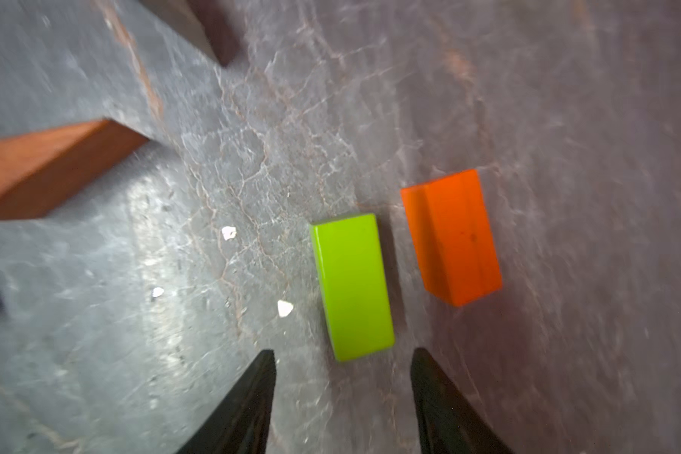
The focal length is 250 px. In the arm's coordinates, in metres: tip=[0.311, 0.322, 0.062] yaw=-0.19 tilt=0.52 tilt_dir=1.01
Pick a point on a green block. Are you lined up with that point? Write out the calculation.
Green block: at (353, 287)
Going straight down, the gripper lands at: (332, 340)
Gap right in the picture ≈ 0.010 m
Gap up in the picture ≈ 0.023 m
Picture right, in the arm's axes = (cos(yaw), sin(yaw)) = (cos(-0.19), sin(-0.19)) = (0.982, -0.189)
Picture up, in the arm's axes = (-sin(yaw), cos(yaw)) = (0.189, 0.982)
Move = gap right * picture right + gap up * picture up = 0.010 * (0.982, -0.189) + 0.023 * (0.189, 0.982) = (0.014, 0.021) m
Goal = tip + move = (0.311, 0.322) + (0.014, 0.021) = (0.325, 0.343) m
Length of the move = sqrt(0.014^2 + 0.021^2) = 0.025 m
Lined up (within 0.02 m)? 0.025 >= 0.02, so no
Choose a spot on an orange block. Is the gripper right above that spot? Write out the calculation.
Orange block: at (453, 236)
Going straight down, the gripper lands at: (332, 340)
Gap right in the picture ≈ 0.060 m
Gap up in the picture ≈ 0.045 m
Picture right, in the arm's axes = (cos(yaw), sin(yaw)) = (cos(-0.19), sin(-0.19)) = (0.982, -0.189)
Picture up, in the arm's axes = (-sin(yaw), cos(yaw)) = (0.189, 0.982)
Move = gap right * picture right + gap up * picture up = 0.060 * (0.982, -0.189) + 0.045 * (0.189, 0.982) = (0.067, 0.033) m
Goal = tip + move = (0.311, 0.322) + (0.067, 0.033) = (0.378, 0.355) m
Length of the move = sqrt(0.067^2 + 0.033^2) = 0.075 m
Lined up (within 0.02 m)? 0.075 >= 0.02, so no
